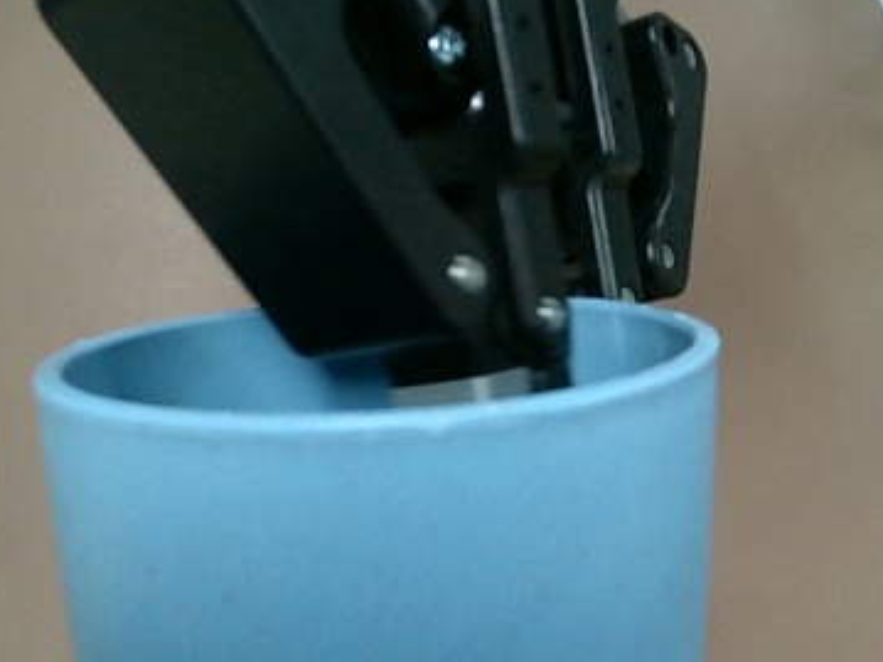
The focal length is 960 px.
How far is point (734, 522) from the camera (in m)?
0.508
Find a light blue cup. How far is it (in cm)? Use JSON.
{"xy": [387, 643], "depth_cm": 8.5}
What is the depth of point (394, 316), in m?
0.115
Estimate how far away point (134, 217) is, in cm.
58.5
